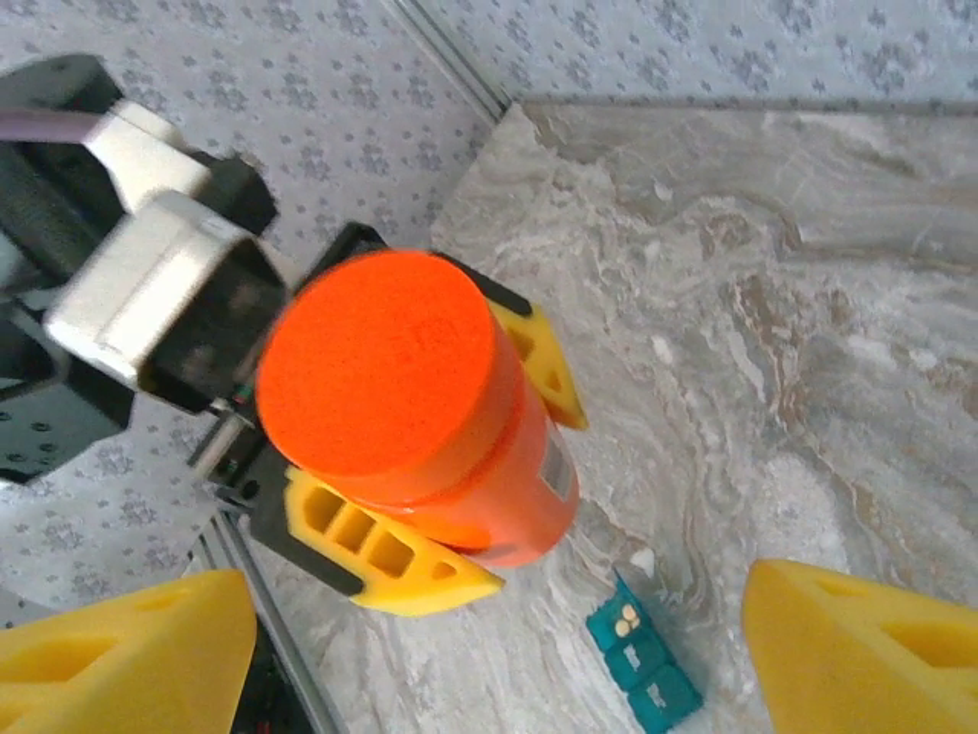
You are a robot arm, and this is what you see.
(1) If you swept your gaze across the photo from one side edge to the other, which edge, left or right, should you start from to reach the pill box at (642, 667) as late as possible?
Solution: left
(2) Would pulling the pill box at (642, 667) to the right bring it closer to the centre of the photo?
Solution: no
